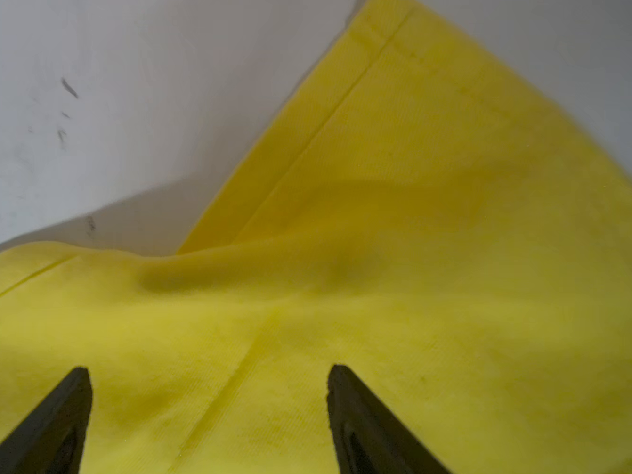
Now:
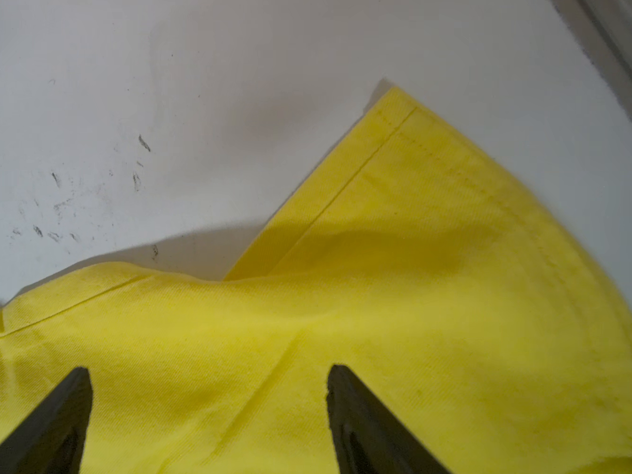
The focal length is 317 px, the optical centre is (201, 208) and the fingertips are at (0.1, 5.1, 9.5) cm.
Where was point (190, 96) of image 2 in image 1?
[123, 17]
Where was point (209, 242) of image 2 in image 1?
[155, 208]
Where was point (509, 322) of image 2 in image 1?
[541, 285]
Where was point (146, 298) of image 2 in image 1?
[71, 284]
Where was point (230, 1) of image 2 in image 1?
out of view
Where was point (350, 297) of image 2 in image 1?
[335, 266]
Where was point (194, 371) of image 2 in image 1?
[144, 369]
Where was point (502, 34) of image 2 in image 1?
out of view
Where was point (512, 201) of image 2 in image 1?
[545, 125]
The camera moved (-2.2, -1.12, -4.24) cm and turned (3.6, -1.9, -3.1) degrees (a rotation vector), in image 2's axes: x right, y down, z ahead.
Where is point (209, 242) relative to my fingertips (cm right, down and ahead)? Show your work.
Match in image 1: (155, 208)
Lens distortion: small
Without the rotation = (155, 208) rotated by (-3.6, 1.9, 3.1) degrees = (165, 226)
Parallax in x = 165 - 209 = -44 px
Pixels from centre = 165 - 201 = -36 px
Depth = (focal length * move right - pixels from centre * move ahead) / parallax = (317 * (-2.2) - (-36) * (-4.24)) / (-44) = (-697.4 - 152.64) / (-44) = -850.04 / (-44) = 19.3 cm
Right of the camera = (x - centre x) * depth / focal length = (209 - 201) * 19.3 / 317 = 0.5 cm
Down from the camera = (y - centre y) * depth / focal length = (242 - 208) * 19.3 / 317 = 2.1 cm
Offset = (right, down, depth) - fingertips = (0.5, 2.1, 19.3) - (0.1, 5.1, 9.5) = (0.4, -3.0, 9.8) cm
Between the fingers? no
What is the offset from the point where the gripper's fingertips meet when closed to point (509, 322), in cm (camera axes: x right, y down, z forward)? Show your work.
Match in image 1: (541, 285)
Lens distortion: small
Without the rotation = (541, 285) rotated by (-3.6, 1.9, 3.1) degrees = (566, 330)
Parallax in x = 566 - 509 = 57 px
Pixels from centre = 566 - 201 = 365 px
Depth = (focal length * move right - pixels from centre * move ahead) / parallax = (317 * (-2.2) - 365 * (-4.24)) / 57 = (-697.4 - (-1547.6)) / 57 = 850.2 / 57 = 14.9 cm
Right of the camera: about 14.5 cm
Down from the camera: about 5.1 cm
Offset = (right, down, depth) - fingertips = (14.5, 5.1, 14.9) - (0.1, 5.1, 9.5) = (14.4, 0.0, 5.4) cm
Between the fingers? no
